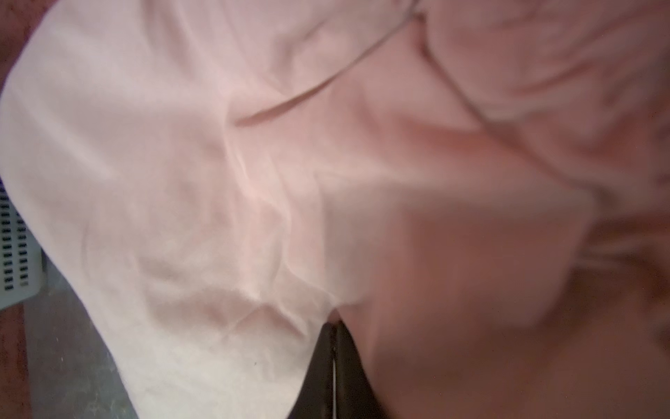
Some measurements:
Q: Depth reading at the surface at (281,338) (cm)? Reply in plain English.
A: The depth is 11.2 cm.
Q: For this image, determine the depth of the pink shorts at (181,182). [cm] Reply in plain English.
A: 11.0 cm, roughly.
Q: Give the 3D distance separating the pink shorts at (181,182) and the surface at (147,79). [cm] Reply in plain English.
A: About 4.6 cm, straight-line.
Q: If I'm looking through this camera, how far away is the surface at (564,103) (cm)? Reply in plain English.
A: The camera is 6.4 cm from the surface at (564,103).
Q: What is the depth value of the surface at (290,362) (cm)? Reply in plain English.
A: Its depth is about 11.2 cm.
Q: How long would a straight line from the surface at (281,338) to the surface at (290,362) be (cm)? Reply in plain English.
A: I get 1.1 cm.
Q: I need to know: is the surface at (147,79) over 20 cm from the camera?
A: No
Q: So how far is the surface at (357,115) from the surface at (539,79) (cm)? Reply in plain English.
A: 5.1 cm or so.
